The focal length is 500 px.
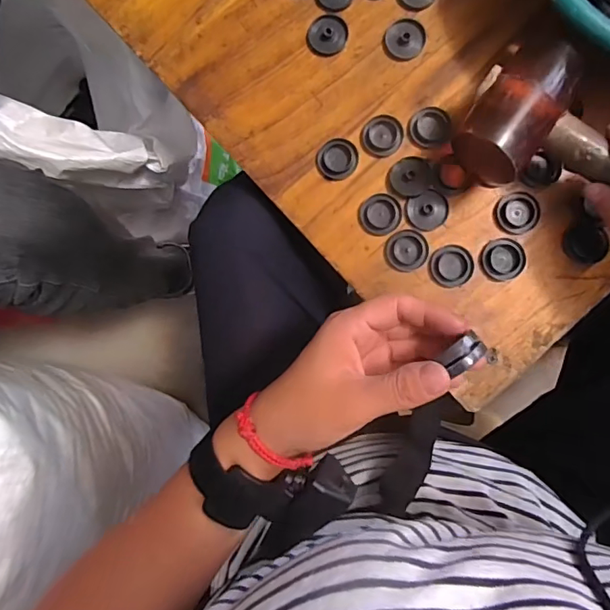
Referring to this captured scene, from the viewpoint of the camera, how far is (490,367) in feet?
1.29

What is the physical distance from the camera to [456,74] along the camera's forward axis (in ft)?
1.26

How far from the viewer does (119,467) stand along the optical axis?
70.9 cm

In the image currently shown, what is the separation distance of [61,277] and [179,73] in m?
0.21

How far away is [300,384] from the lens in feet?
0.95

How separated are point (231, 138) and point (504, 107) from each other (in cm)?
22.2

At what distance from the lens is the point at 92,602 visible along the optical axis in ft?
1.05

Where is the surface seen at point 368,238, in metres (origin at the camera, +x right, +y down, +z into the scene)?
(0.054, -0.057, 0.403)

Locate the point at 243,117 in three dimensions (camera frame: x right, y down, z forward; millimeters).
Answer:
(-51, -162, 412)

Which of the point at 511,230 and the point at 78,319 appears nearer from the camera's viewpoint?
the point at 511,230

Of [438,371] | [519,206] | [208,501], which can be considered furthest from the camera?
[519,206]

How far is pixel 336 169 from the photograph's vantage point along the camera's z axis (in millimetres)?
399

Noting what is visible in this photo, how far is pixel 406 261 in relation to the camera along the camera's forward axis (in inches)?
15.58

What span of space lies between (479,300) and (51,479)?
50.8 centimetres

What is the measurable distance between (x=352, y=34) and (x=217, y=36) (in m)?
0.12

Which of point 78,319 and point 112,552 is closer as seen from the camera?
point 112,552

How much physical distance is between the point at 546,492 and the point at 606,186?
0.27 metres

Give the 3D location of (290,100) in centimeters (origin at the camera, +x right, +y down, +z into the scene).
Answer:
(-1.1, -17.5, 40.7)

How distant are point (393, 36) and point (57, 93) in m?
0.74

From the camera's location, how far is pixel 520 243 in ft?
1.26

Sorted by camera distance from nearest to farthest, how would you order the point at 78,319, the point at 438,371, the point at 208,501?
the point at 438,371 → the point at 208,501 → the point at 78,319

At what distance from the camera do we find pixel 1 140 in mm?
492

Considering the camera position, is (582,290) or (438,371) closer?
(438,371)
